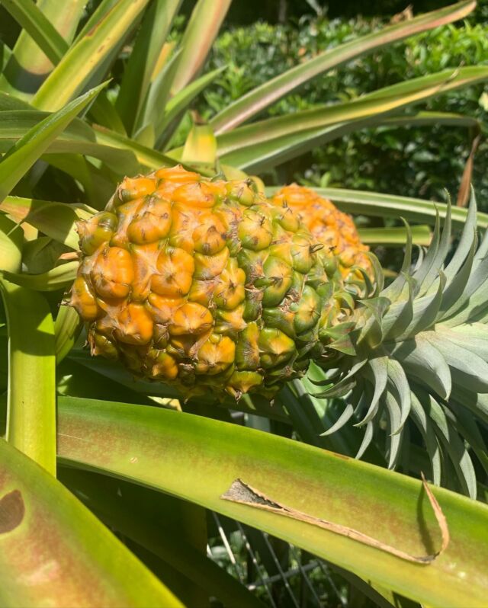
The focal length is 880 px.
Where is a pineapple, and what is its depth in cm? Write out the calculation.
Location: (212, 285)
Edge pixels: (81, 255), (349, 315)
Span in the image = √((349 - 81)² + (315 - 255)²) = 275 px
Actual span ≈ 13.9 cm
Distance = focal length · actual span / span in the image = 880 · 13.9 / 275 = 44.5 cm
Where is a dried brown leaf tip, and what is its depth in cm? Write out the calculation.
Location: (355, 535)
Edge pixels: (220, 496), (447, 542)
Span in the image = √((447 - 220)² + (542 - 496)²) = 232 px
Actual span ≈ 10.2 cm
Distance = focal length · actual span / span in the image = 880 · 10.2 / 232 = 38.7 cm
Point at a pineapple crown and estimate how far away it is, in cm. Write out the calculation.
Location: (421, 353)
Edge pixels: (393, 465), (448, 205)
Span in the image = √((448 - 393)² + (465 - 205)²) = 266 px
Actual span ≈ 13.9 cm
Distance = focal length · actual span / span in the image = 880 · 13.9 / 266 = 46.0 cm
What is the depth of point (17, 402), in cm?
42.8
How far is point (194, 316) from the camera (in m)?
0.434
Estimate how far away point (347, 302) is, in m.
0.479
